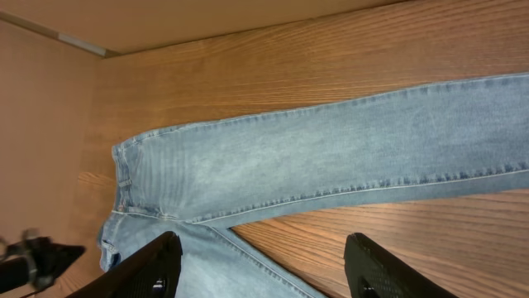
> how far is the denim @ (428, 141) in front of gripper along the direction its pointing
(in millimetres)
The denim @ (428, 141): 275 millimetres.
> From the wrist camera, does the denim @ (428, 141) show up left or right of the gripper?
The denim @ (428, 141)? right.
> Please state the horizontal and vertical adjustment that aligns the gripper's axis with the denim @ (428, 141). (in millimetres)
Move the gripper 232 millimetres to the right and 76 millimetres down.
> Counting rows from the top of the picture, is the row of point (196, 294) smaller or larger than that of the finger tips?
The row number is larger for point (196, 294).
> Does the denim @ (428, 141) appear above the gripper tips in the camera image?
Yes.
